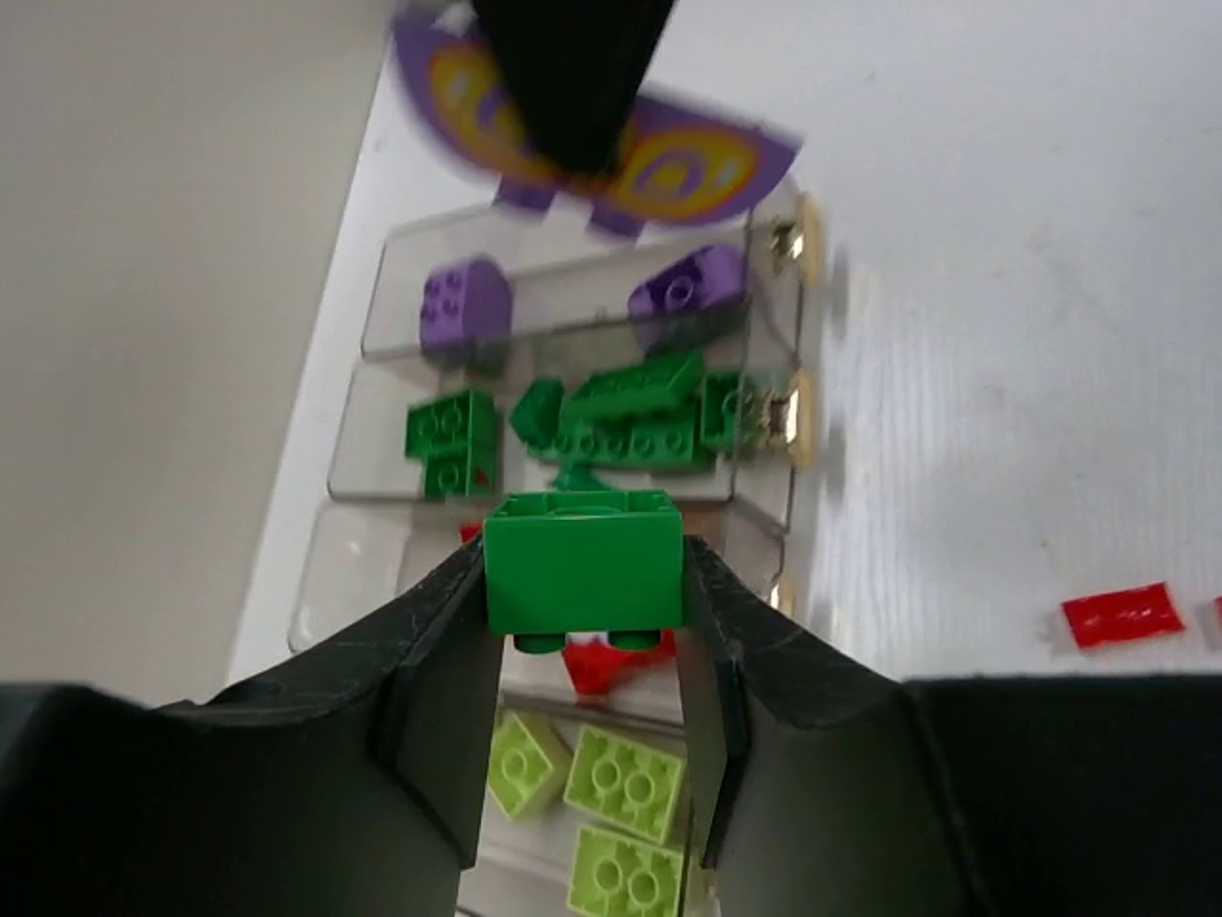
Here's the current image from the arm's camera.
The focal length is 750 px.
Input: Always grabbing the leftmost remaining item in view, which of the red lego near (1127, 616) or the green brick near (625, 782) gets picked second?
(a) the green brick
(b) the red lego
Output: b
Input: If they were exactly equal in size, which would fill more of the frame: the purple lego near (468, 297) or the red lego near (1127, 616)?
(a) the red lego
(b) the purple lego
Output: a
Input: Which direction, right or left, would the red lego near (1127, 616) need to go to end up on the other side of the purple lego near (468, 297) as seen by the camera?
(a) left
(b) right
Output: a
Input: If pixel size alone were used to judge real size, would that method underestimate or overestimate the red lego near (1127, 616) relative to the purple lego near (468, 297)?
(a) overestimate
(b) underestimate
Output: a
